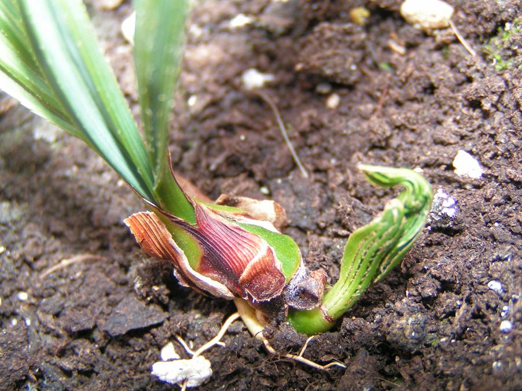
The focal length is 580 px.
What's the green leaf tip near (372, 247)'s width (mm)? 6 millimetres
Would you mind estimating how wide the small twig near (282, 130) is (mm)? 1 millimetre
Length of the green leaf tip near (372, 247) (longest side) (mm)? 21 millimetres
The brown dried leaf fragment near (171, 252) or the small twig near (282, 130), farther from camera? The small twig
